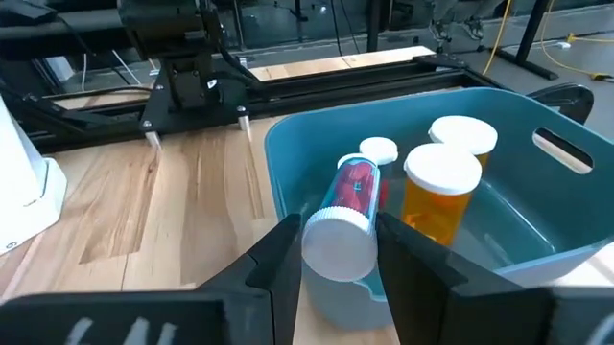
the round white cap at (442, 168) width (real): 4cm.
3D dist the round white cap at (442, 168) to the bottle at (340, 242): 12cm.
proximity winner the teal bin vs the round white cap at (442, 168): The round white cap.
